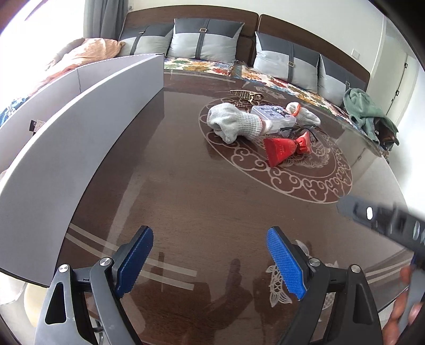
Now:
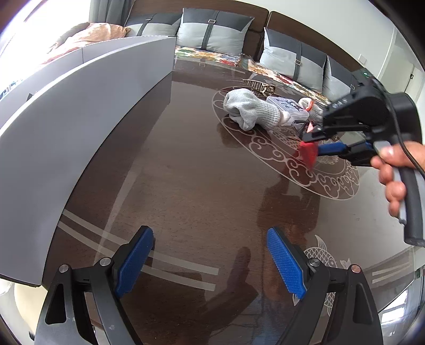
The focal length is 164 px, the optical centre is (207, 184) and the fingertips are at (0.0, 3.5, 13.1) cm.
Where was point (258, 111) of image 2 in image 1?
[239, 123]
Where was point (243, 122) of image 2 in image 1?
[224, 136]
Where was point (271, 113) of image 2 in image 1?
[252, 124]
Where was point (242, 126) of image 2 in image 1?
[224, 140]
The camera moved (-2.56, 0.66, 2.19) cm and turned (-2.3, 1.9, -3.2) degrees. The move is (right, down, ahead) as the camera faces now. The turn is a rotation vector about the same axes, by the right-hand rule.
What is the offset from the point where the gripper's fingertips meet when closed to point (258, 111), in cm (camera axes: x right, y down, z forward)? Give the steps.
Match in image 1: (239, 123)
Lens distortion: too large to triangulate
Depth by eye ≈ 21.0 cm
Right of the camera ≈ 7.2 cm
Down from the camera ≈ -10.5 cm
Offset = (right, down, depth) - fingertips = (7.2, -10.5, 21.0) - (0.0, 3.5, 13.1) = (7.2, -14.0, 7.9) cm
If I closed now, would that point be between the fingertips? no
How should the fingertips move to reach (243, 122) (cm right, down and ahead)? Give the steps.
Match in image 1: (224, 136)
Lens distortion: too large to triangulate
Depth by eye ≈ 21.6 cm
Right of the camera ≈ 5.0 cm
Down from the camera ≈ -8.7 cm
Offset = (right, down, depth) - fingertips = (5.0, -8.7, 21.6) - (0.0, 3.5, 13.1) = (5.0, -12.2, 8.5) cm
If I closed now, would that point be between the fingertips? no
